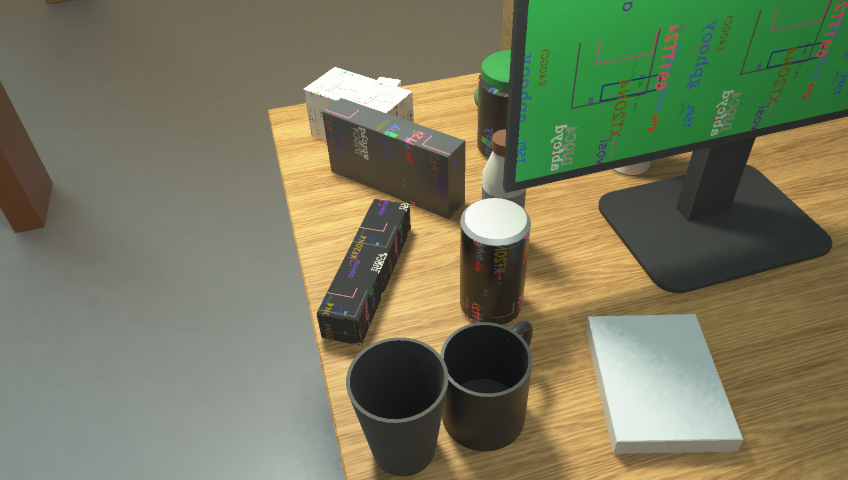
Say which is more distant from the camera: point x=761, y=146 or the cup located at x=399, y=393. point x=761, y=146
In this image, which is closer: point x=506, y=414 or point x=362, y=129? point x=506, y=414
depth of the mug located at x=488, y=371 64.3 centimetres
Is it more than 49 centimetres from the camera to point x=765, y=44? yes
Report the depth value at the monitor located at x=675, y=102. 65.3 centimetres
